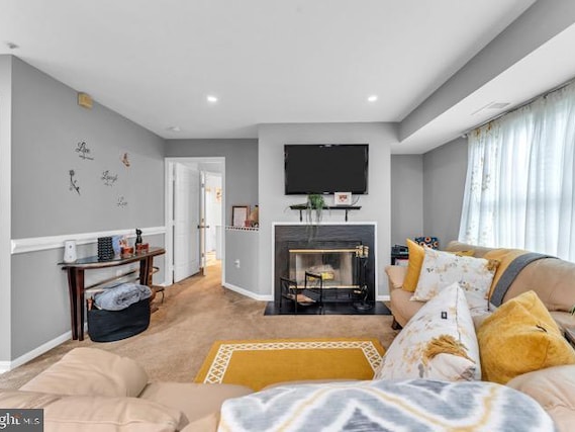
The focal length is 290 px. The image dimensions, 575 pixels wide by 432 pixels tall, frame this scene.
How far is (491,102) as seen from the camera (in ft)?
8.12

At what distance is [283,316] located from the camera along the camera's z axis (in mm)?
3326

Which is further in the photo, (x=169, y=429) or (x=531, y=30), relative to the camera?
(x=531, y=30)

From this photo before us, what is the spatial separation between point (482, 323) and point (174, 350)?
2.39m

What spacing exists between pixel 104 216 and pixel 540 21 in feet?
13.5

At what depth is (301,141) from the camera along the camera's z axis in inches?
152

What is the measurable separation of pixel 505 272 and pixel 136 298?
327cm

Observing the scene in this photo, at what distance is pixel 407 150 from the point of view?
14.3ft

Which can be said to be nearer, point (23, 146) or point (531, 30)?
point (531, 30)

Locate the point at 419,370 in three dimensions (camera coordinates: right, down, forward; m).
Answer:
(0.41, 0.48, 0.87)

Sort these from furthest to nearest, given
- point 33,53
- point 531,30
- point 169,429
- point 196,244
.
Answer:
1. point 196,244
2. point 33,53
3. point 531,30
4. point 169,429

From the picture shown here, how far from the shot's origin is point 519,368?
805mm

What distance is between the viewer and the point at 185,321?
3.22m

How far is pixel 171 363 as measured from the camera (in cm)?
233

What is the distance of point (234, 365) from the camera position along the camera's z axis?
7.38 ft

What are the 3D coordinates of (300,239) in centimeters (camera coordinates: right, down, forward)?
(18, 31, 382)

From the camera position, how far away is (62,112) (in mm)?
2777

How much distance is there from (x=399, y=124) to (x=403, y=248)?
5.87 ft

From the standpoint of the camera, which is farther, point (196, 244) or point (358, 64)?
point (196, 244)

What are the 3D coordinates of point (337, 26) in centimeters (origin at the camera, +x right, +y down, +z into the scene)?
(33, -125, 189)

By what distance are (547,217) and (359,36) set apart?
2.14 metres

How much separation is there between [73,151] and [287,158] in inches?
90.3

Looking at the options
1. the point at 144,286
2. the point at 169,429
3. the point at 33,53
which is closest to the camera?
the point at 169,429
